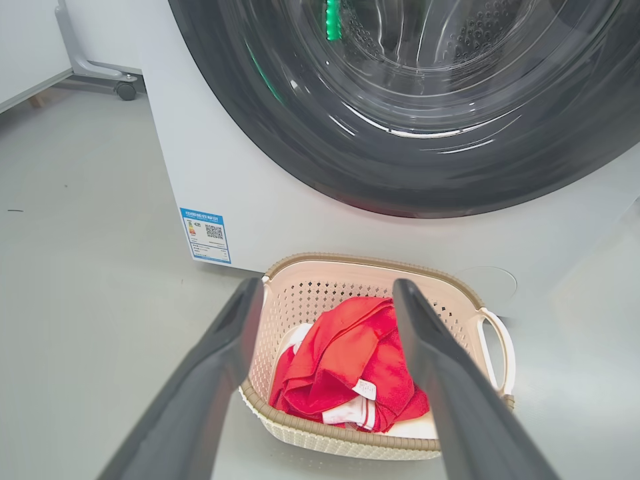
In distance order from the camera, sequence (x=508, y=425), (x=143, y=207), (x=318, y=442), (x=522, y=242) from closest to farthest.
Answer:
(x=508, y=425) → (x=318, y=442) → (x=522, y=242) → (x=143, y=207)

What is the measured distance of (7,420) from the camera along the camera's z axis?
1.266 ft

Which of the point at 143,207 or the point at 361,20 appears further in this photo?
the point at 143,207

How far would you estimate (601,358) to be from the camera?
1.631ft

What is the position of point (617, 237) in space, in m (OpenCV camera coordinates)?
(0.697, -0.006, 0.731)

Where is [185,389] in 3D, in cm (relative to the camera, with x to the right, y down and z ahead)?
(-2.7, 3.0, 6.7)

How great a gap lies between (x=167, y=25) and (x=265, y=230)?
0.260 meters

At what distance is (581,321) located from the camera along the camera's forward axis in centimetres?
54.5

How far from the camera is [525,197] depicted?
1.026 ft

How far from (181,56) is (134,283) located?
366 mm

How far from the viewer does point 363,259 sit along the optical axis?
1.420 feet

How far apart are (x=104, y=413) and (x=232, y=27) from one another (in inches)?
17.66

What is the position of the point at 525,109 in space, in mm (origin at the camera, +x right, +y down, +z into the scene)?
(188, -119, 289)

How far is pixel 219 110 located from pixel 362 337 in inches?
11.65

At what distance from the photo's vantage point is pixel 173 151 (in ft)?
1.347

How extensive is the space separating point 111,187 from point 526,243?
0.772 m

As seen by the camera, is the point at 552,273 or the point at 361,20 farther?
the point at 552,273

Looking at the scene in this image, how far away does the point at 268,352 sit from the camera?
0.392 m

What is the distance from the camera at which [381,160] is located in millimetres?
333

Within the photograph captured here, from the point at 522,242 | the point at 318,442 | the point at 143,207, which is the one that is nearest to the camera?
the point at 318,442

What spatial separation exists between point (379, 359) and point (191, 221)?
12.81 inches

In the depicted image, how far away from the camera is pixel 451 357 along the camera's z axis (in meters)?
0.075

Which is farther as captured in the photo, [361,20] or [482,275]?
[482,275]
